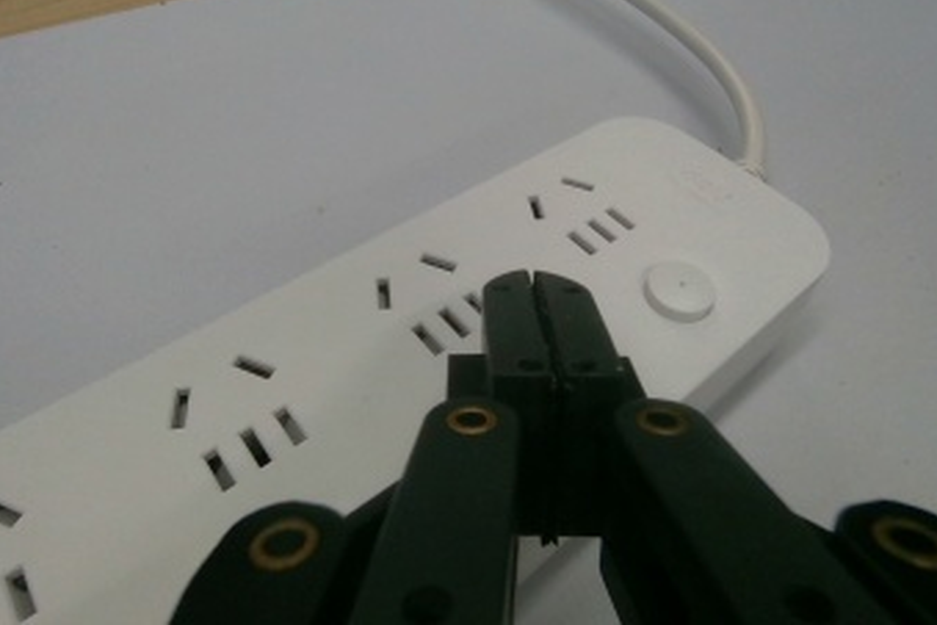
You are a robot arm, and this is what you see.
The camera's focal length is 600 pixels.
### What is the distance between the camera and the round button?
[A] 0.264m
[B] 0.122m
[B]

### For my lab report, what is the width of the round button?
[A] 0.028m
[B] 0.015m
[B]

